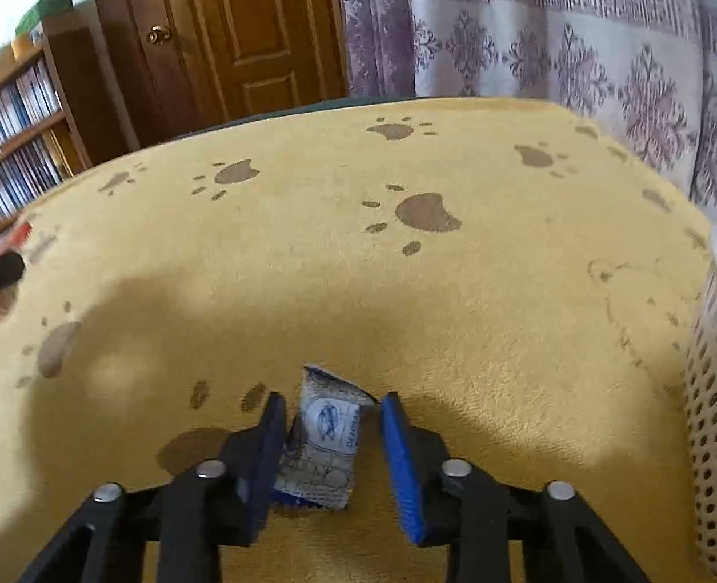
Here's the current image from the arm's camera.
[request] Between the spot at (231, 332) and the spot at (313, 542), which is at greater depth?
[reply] the spot at (231, 332)
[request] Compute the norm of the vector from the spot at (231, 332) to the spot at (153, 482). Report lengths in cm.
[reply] 7.8 centimeters
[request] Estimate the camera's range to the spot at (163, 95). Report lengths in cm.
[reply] 92.7 centimeters
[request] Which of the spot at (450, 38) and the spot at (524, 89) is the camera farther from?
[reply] the spot at (450, 38)
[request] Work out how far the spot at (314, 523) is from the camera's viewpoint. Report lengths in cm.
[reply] 9.7 centimeters
